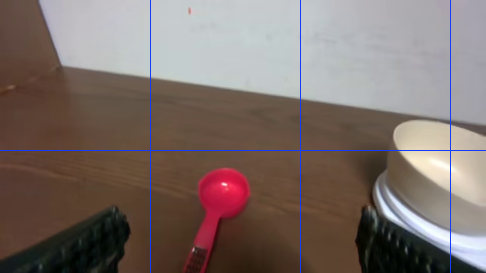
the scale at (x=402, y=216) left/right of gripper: Right.
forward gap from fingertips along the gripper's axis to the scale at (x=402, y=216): 15.7 cm.
